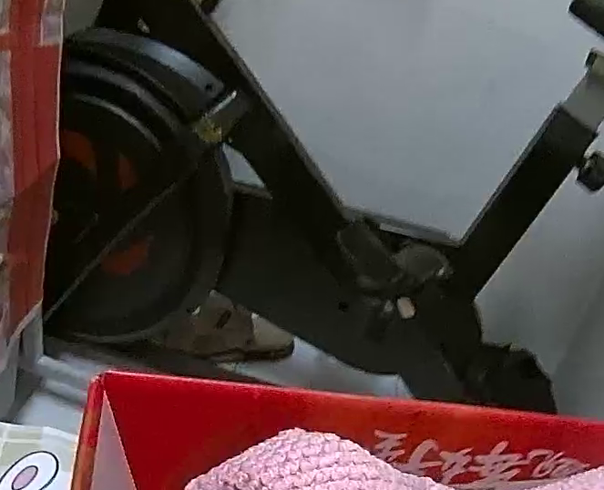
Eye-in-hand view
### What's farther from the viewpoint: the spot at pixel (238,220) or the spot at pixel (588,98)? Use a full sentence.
Of the spot at pixel (238,220) and the spot at pixel (588,98), the one with the larger depth is the spot at pixel (238,220).

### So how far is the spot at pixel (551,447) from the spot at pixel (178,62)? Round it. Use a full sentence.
The distance from the spot at pixel (551,447) to the spot at pixel (178,62) is 74 cm.

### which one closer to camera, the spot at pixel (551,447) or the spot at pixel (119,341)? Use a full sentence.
Comparing how far the spot at pixel (551,447) and the spot at pixel (119,341) are from the camera, the nearer is the spot at pixel (551,447).

